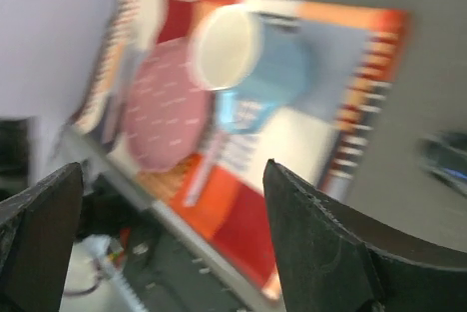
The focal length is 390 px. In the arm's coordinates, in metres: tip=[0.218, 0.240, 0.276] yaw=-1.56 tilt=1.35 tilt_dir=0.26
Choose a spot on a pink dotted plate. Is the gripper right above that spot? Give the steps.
Pink dotted plate: at (167, 114)
Spot straight below the gripper: (413, 221)
Gap right in the image ≈ -0.296 m
Gap up in the image ≈ 0.174 m
Image right, in the arm's axes = (cos(yaw), sin(yaw)) = (cos(-1.56), sin(-1.56)) = (0.011, -1.000)
Image up, in the arm's axes = (-sin(yaw), cos(yaw)) = (1.000, 0.011)
Move = gap right · image right + gap up · image up = -0.296 · (0.011, -1.000) + 0.174 · (1.000, 0.011) = (0.171, 0.298) m
Target = tip + move = (0.218, 0.240) + (0.171, 0.298) = (0.389, 0.538) m
Distance to move = √(0.171² + 0.298²) = 0.344 m
Lined up (within 0.02 m)? 0.344 ≥ 0.02, so no
